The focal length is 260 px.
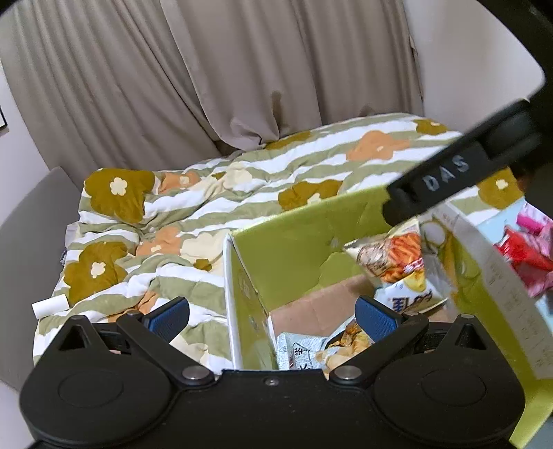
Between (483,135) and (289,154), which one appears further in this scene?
(289,154)

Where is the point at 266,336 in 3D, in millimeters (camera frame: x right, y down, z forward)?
(-7, 110, 281)

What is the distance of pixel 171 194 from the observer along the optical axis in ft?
3.099

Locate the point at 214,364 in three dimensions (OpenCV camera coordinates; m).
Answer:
(-0.120, 0.259, 0.485)

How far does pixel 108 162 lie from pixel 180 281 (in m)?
0.985

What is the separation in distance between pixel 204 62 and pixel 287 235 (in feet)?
3.439

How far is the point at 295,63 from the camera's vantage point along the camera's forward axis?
1039 mm

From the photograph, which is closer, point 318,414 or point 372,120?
point 318,414

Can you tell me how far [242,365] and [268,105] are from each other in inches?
47.12

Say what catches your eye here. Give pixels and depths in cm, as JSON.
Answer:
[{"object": "open green cardboard box", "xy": [297, 238], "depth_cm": 30.0}, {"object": "chip bag", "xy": [331, 349], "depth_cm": 22.5}]

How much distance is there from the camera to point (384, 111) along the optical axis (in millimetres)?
1266

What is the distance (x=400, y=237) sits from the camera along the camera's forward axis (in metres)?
0.268

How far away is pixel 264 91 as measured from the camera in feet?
3.503

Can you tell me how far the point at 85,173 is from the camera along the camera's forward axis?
3.678ft

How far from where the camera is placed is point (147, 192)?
94.0 cm

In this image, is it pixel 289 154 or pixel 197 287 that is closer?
pixel 197 287

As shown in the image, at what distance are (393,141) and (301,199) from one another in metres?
0.497

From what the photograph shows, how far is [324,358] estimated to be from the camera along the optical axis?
22.0 cm
